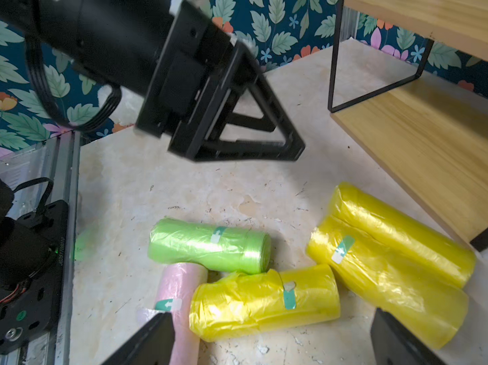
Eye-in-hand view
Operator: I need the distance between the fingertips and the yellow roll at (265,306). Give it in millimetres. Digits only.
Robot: 115
